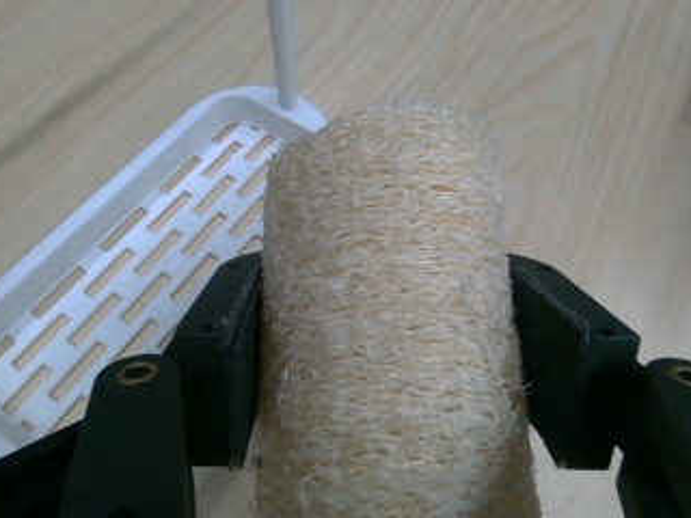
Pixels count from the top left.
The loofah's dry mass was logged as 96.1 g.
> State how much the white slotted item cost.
Can't tell its price from the photo.
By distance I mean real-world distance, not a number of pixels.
> For the log: distance between point [527, 119] and point [489, 26]? A rough figure will do. Spell it out.
six centimetres
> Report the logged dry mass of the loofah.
The loofah's logged dry mass is 96.1 g.
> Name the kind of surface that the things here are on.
It is a light surface with a wood-grain pattern.
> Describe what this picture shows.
A black gripper holds a tan, fibrous, cylindrical loofah above a pale wood-grain surface, with a white slotted rack behind it.
> So how much further back is point [679, 333] than point [156, 376], then? A rough figure will do. Spell it out.
eleven centimetres
> How far into the scene is the tan loofah roll near [385, 314], counting from the camera? A rough figure will do. Spell it out.
six centimetres
